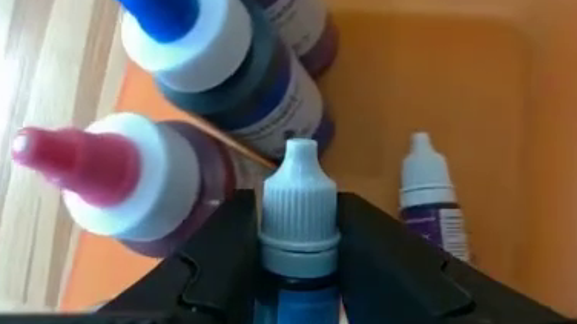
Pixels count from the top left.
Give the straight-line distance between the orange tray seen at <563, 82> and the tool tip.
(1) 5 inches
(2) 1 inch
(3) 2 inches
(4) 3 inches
1
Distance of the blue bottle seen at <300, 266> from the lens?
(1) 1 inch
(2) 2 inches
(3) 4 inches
3
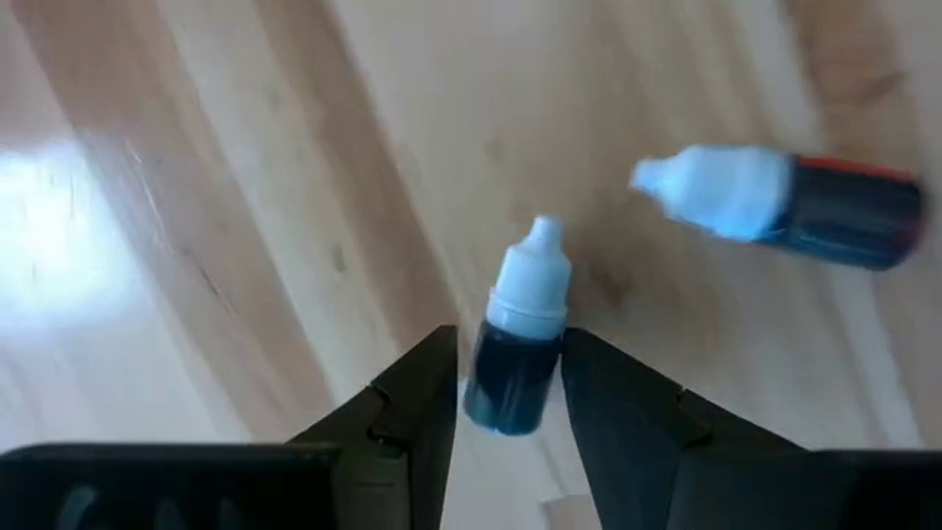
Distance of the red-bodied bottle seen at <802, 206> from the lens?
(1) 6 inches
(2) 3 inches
2
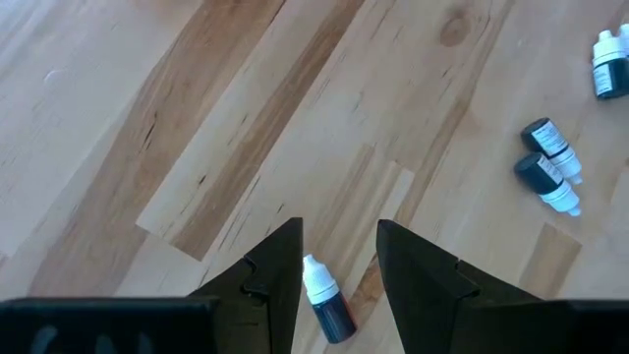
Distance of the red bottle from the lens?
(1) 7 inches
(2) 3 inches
1
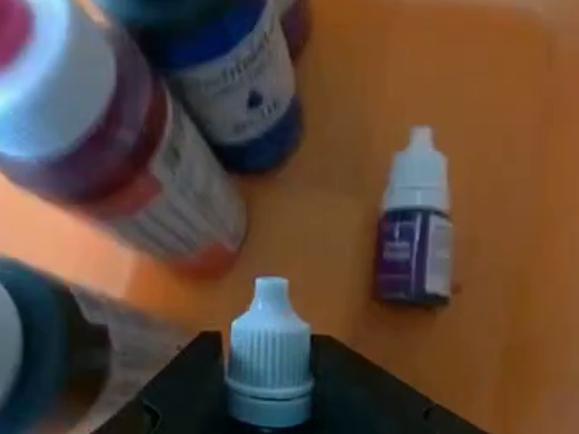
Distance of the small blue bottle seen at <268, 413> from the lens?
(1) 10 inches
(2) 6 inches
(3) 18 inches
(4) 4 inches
4
